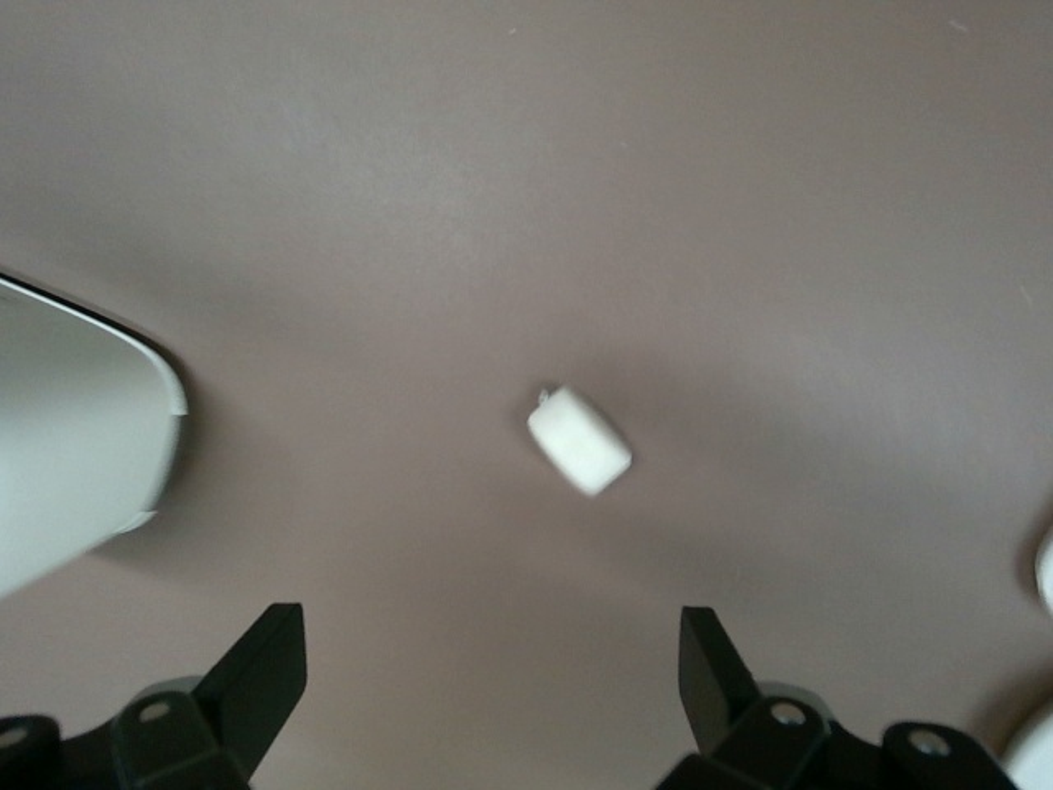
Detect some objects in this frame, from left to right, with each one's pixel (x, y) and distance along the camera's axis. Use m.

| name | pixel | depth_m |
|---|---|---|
| white plastic container | [91, 413] | 0.325 |
| small white object | [568, 430] | 0.376 |

